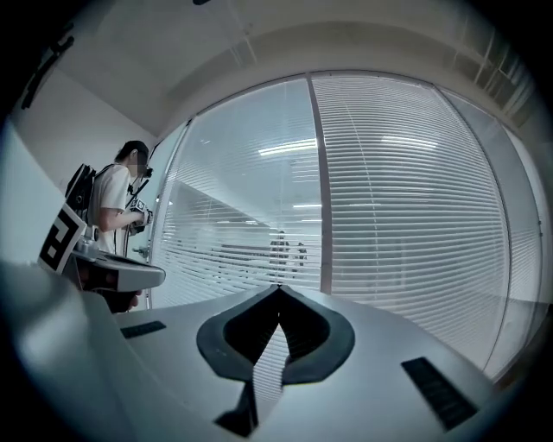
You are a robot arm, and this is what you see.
**Question:** How far off is the point at x=174, y=255 from whoever took this picture?
**Answer:** approximately 61.0 centimeters

**Question:** What distance is there between the point at x=277, y=267 and the point at x=223, y=208?
**Answer:** approximately 34.6 centimeters

**Question:** depth from camera for the point at x=233, y=240
**Answer:** approximately 50.6 centimeters

**Question:** Checking: how far is the point at x=282, y=229 from the point at x=233, y=240?
**Answer:** approximately 20.5 centimeters

**Question:** What distance is the point at x=322, y=156 from the camera at?
**Answer:** approximately 44.8 centimeters

**Question:** camera to the point at x=364, y=215 distance pls
**Answer:** approximately 37.5 centimeters

**Question:** How far off is the point at x=277, y=267 from whoever took this picture?
**Answer:** approximately 43.0 centimeters

**Question:** Quick check: how far is the point at x=364, y=215 from the point at x=322, y=156?
**Answer:** approximately 25.9 centimeters

